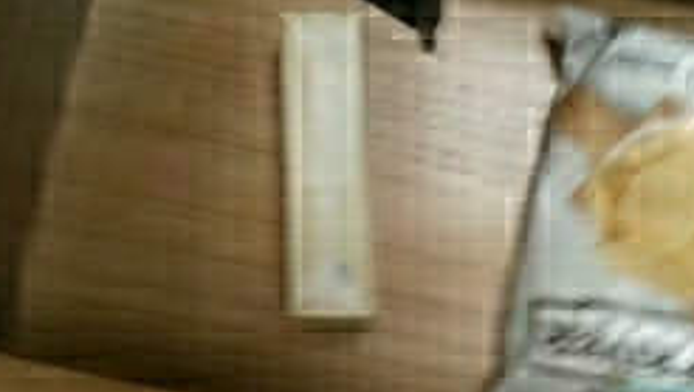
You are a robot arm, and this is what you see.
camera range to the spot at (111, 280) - 0.367 m
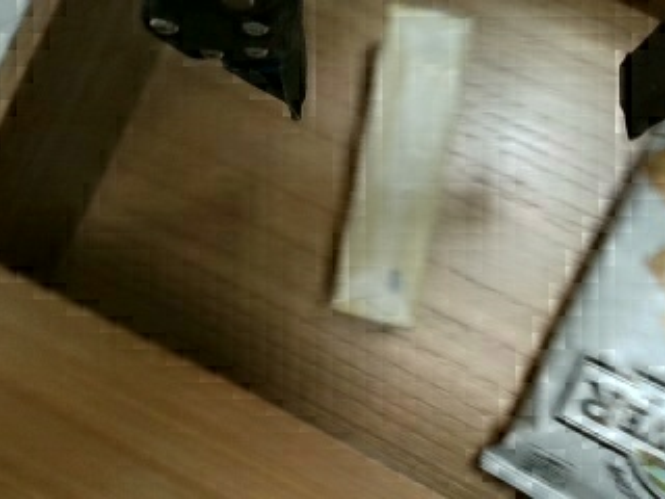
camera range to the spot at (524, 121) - 0.268 m
